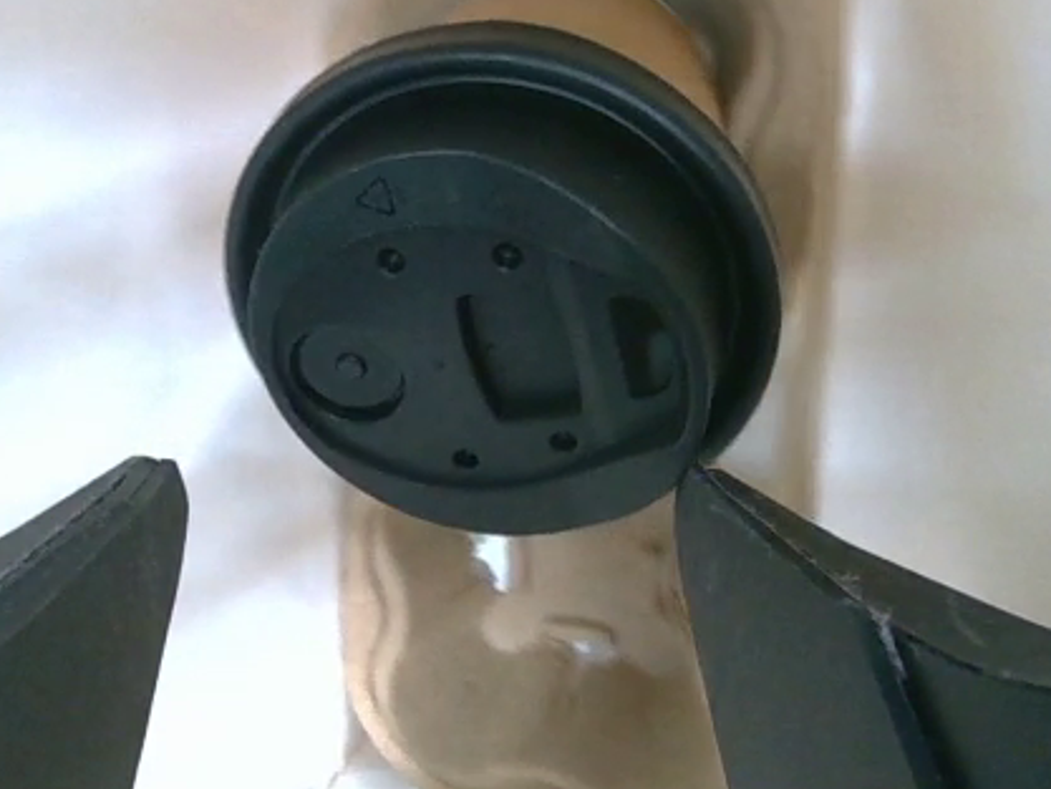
Estimate how far from the lens the round black lid located at [502, 258] is. No need to be exact.
5 inches
Does the round black lid located at [502, 258] measure wider than 1 inch across?
yes
